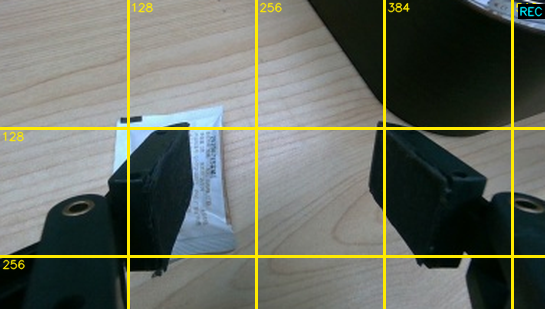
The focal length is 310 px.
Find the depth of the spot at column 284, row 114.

0.157 metres

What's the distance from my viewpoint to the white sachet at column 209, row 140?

0.140 metres

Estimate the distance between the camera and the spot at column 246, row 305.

0.114 metres

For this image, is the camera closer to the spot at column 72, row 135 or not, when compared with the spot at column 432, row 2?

no

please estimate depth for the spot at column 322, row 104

0.163 metres

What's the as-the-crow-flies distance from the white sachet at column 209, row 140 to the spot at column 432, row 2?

0.104 metres

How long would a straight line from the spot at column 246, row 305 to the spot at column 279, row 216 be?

0.037 metres

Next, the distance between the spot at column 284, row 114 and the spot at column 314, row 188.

0.042 metres

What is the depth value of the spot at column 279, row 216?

0.132 metres

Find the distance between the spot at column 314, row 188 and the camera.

0.139 metres

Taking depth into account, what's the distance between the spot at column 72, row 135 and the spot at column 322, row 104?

0.122 metres

